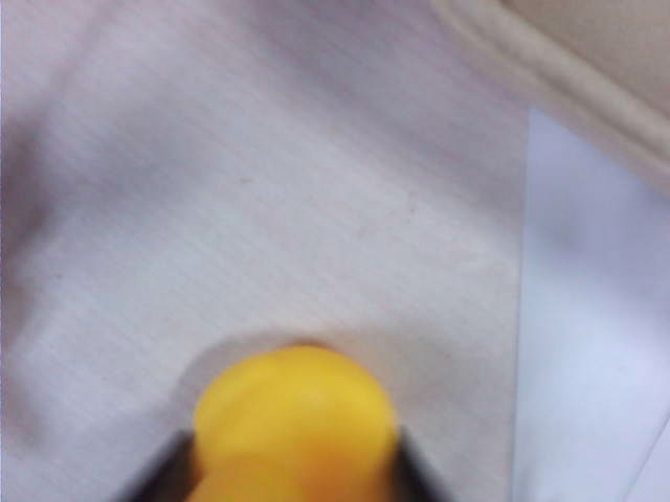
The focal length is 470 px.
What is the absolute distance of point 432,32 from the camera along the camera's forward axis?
0.370ft

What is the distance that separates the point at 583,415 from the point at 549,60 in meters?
0.085

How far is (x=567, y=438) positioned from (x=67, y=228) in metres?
0.129

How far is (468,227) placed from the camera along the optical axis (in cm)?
11.4

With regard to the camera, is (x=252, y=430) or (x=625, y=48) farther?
(x=625, y=48)

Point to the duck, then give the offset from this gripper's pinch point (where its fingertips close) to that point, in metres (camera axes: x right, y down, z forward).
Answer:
(295, 424), offset (0.001, -0.005, -0.007)

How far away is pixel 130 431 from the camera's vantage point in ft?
0.374

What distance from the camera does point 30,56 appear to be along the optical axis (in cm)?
11.2

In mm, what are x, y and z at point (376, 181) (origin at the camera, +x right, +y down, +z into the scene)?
(8, -16, 113)

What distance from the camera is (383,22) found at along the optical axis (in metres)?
0.113

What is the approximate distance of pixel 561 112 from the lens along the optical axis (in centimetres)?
11.3

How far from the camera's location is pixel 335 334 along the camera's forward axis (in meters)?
0.114

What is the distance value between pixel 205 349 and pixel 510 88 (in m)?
0.095

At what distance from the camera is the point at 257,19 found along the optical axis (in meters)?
0.112

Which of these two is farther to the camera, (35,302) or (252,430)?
(35,302)

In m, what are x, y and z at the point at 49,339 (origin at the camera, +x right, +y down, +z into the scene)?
(-0.069, 0.021, 0.113)

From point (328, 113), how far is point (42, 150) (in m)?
0.068
